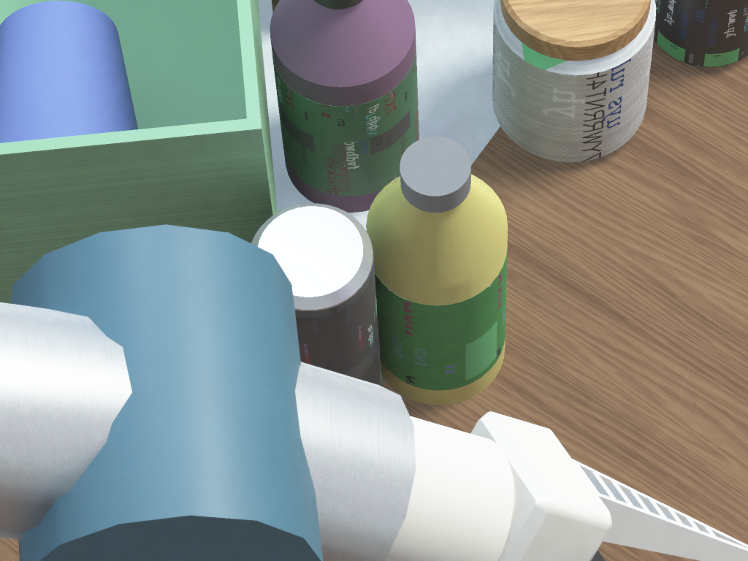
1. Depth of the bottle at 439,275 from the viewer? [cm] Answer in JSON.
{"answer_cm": 105.9}
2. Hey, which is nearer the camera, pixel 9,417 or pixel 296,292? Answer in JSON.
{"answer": "pixel 9,417"}
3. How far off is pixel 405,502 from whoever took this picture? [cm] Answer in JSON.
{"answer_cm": 74.6}
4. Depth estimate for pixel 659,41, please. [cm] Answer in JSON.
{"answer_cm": 124.5}
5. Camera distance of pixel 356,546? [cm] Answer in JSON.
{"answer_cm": 74.3}
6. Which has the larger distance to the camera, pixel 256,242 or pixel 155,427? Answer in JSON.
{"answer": "pixel 256,242"}
